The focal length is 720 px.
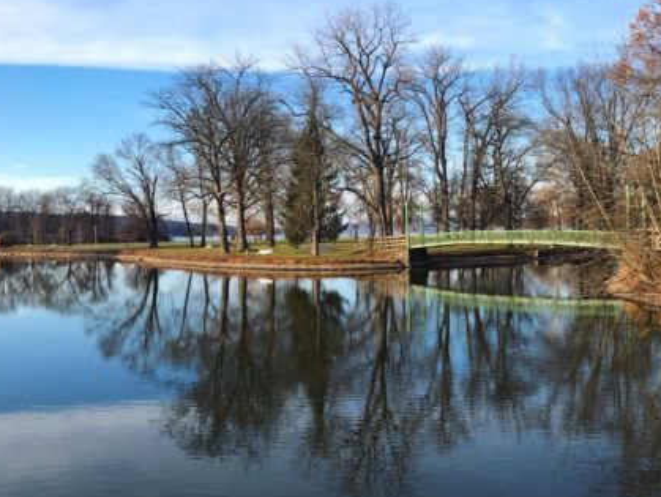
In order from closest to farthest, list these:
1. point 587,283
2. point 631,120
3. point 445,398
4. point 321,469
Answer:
1. point 321,469
2. point 445,398
3. point 631,120
4. point 587,283

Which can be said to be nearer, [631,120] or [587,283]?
[631,120]

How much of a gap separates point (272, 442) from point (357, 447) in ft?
4.07

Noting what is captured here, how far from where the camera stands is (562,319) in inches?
917

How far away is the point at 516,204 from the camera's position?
6464 centimetres

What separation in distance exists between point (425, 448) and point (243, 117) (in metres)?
41.1

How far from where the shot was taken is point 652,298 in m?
26.3

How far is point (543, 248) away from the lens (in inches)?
2274

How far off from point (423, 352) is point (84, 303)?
1806 cm

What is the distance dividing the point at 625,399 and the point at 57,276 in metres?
42.3

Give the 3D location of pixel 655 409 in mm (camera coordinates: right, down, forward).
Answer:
(5572, 2758, 12085)

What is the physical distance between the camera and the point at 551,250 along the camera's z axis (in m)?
57.1

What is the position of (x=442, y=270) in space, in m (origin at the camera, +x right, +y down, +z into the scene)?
(7.32, 1.44, 46.61)

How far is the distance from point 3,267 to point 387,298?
43423 mm

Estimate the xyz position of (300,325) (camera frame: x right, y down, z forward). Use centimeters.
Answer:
(-93, 241, 2241)

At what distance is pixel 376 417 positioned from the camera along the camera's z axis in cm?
1165

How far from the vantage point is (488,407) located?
39.8ft

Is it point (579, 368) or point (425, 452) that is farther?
point (579, 368)

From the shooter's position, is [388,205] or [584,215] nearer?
[584,215]

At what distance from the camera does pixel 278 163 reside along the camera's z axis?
47.8 meters

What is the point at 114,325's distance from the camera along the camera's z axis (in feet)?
76.5

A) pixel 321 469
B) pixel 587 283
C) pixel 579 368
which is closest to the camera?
pixel 321 469

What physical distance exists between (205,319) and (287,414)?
13.3 metres
